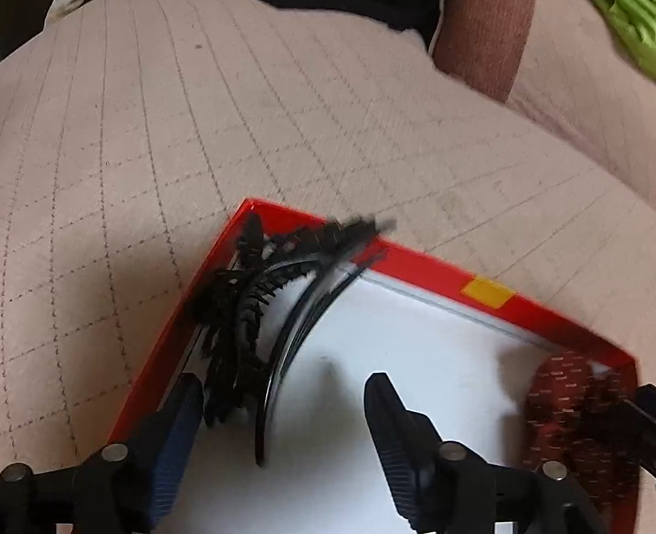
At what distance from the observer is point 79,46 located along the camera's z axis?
28.1 cm

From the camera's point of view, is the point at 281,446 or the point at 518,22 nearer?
the point at 281,446

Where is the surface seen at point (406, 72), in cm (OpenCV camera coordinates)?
(8.7, -20.4, 33.7)

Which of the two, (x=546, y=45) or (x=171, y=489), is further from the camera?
(x=546, y=45)

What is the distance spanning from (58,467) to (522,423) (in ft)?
0.720

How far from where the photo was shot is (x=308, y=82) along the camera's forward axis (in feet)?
0.917

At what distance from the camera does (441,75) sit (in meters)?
0.370

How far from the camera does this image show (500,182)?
0.267 metres

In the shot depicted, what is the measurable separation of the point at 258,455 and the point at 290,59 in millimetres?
315

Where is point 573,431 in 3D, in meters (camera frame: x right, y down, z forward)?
(0.119, 0.074, 0.130)

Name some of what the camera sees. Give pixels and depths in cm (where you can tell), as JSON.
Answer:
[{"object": "black toothed headbands", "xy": [282, 294]}, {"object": "red box", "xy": [429, 262], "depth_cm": 16.6}]

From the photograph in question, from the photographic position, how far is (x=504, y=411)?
0.156 m

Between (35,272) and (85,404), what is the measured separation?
0.272 ft

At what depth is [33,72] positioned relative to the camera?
0.828 ft

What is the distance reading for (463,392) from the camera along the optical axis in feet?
0.513

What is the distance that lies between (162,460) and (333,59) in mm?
345

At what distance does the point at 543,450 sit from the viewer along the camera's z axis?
0.413 feet

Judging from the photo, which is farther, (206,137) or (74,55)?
(74,55)
